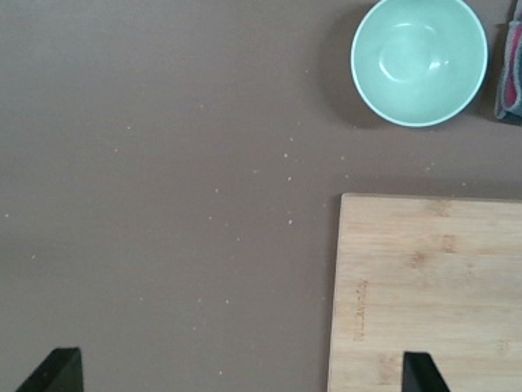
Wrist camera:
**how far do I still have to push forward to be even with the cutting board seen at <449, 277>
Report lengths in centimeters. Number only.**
37.4

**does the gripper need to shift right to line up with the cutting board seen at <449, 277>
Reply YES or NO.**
YES

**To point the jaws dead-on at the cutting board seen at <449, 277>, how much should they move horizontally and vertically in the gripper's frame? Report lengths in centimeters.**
right 18.3 and down 9.6

